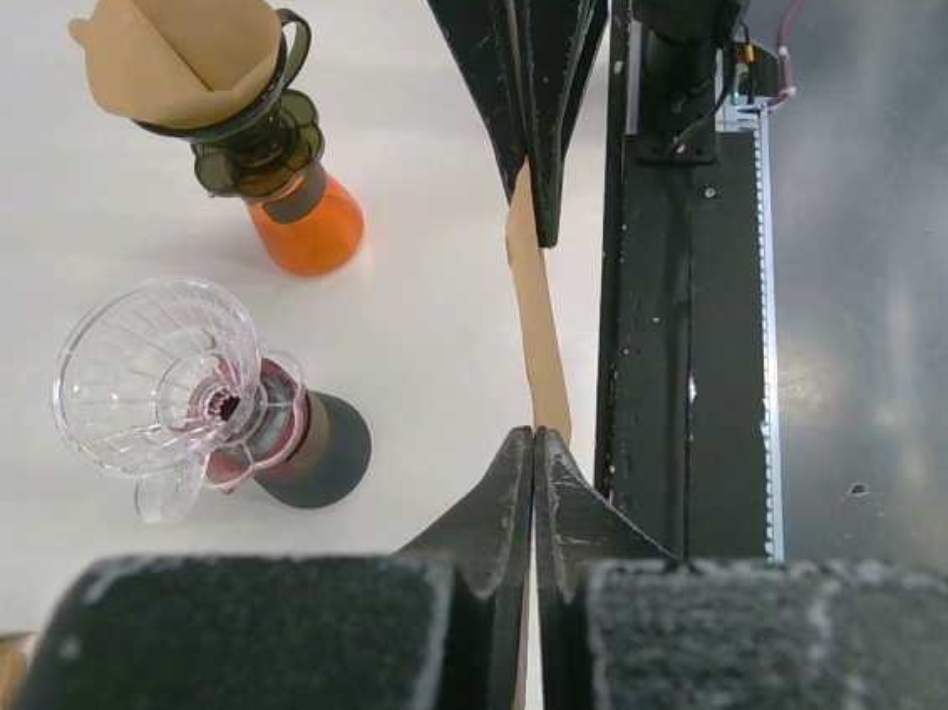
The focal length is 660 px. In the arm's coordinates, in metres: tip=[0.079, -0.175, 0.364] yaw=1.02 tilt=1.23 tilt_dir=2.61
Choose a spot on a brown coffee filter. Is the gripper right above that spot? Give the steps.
Brown coffee filter: at (180, 44)
Going straight down, the gripper lands at: (563, 552)
Offset right in the image ≈ -0.233 m
Offset up in the image ≈ 0.296 m
Image right, in the arm's axes = (cos(yaw), sin(yaw)) = (cos(1.02), sin(1.02)) = (0.523, 0.852)
Image up, in the arm's axes = (-sin(yaw), cos(yaw)) = (-0.852, 0.523)
Move = offset right · image right + offset up · image up = -0.233 · (0.523, 0.852) + 0.296 · (-0.852, 0.523) = (-0.374, -0.044) m
Target = tip + move = (0.079, -0.175) + (-0.374, -0.044) = (-0.295, -0.219) m
Distance to move = √((-0.374)² + (-0.044)²) = 0.377 m
Lined up (within 0.02 m)? 0.377 ≥ 0.02, so no
